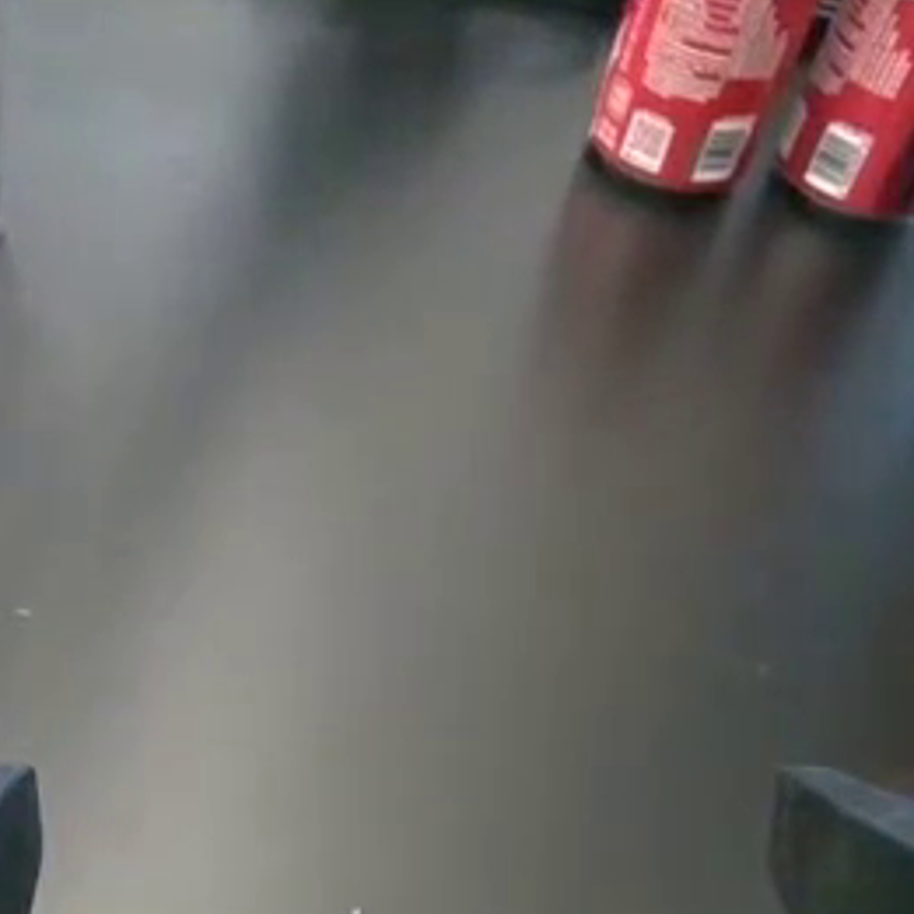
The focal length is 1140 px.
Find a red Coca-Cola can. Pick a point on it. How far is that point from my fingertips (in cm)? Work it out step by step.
Where the fingertips would meet: at (426, 828), depth ≈ 11.0 cm
Red Coca-Cola can: at (712, 36), depth ≈ 38.7 cm
Forward = object depth - fingertip depth = 38.7 - 11.0 = 27.7 cm
Right of the fingertips ≈ 12.5 cm
Down from the fingertips ≈ -22.3 cm
Straight-line distance = sqrt(forward^2 + right^2 + down^2) = sqrt(27.7^2 + 12.5^2 + (-22.3)^2) = 37.7 cm
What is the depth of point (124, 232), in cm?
39.5
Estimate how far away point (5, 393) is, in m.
0.343
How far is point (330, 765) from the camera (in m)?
0.279
